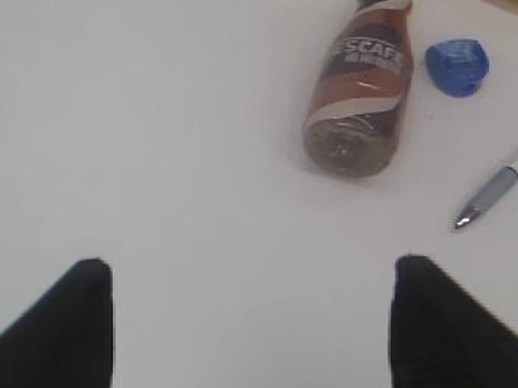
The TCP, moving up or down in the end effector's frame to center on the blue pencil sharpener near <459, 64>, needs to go 6.4cm down.
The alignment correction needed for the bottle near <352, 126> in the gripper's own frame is 6.0cm right and 7.6cm down.
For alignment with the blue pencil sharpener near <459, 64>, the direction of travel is right.
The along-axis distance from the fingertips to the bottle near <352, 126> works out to 27.7cm.
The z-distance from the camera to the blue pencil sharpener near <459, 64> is 48.0cm.
